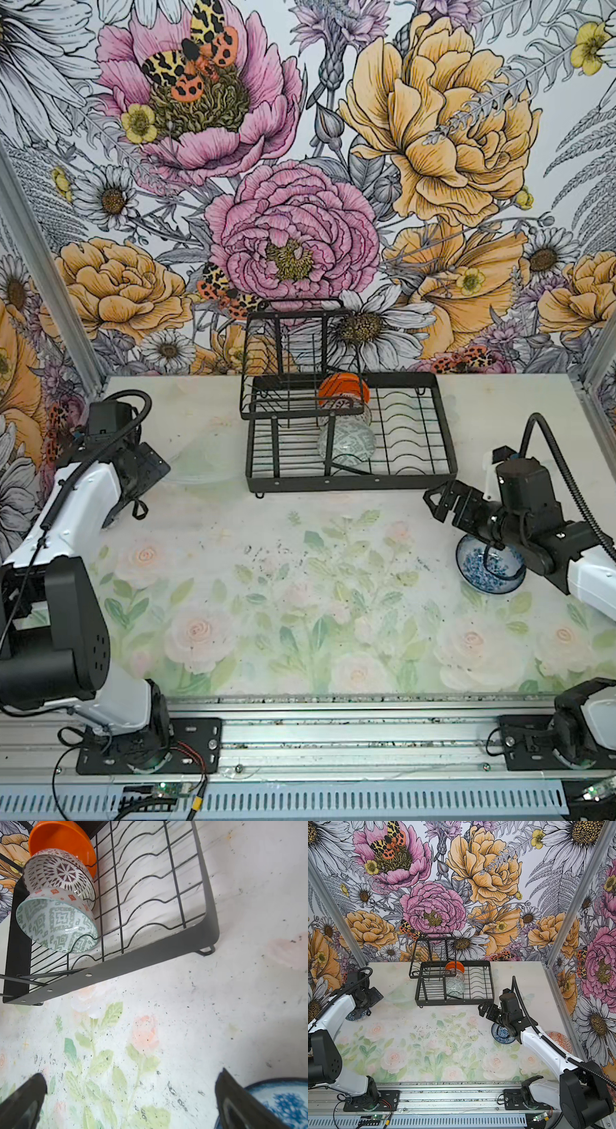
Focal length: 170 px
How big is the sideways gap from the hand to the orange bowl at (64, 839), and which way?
4.1 inches to the left
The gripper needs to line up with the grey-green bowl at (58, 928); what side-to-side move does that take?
4.8 inches to the left
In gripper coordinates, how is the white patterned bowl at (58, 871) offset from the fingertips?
4.7 inches to the left / 4.6 inches up / 11.5 inches forward
